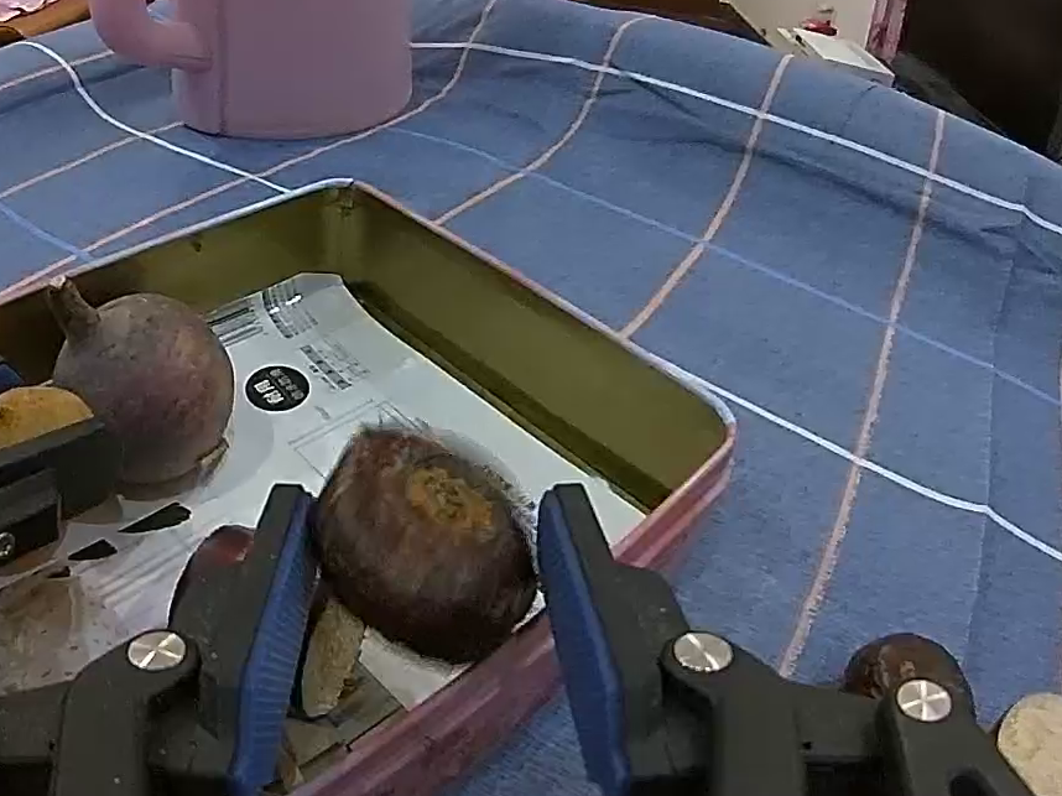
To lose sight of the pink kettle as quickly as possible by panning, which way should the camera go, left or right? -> Right.
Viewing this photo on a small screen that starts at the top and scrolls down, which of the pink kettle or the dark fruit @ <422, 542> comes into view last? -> The dark fruit.
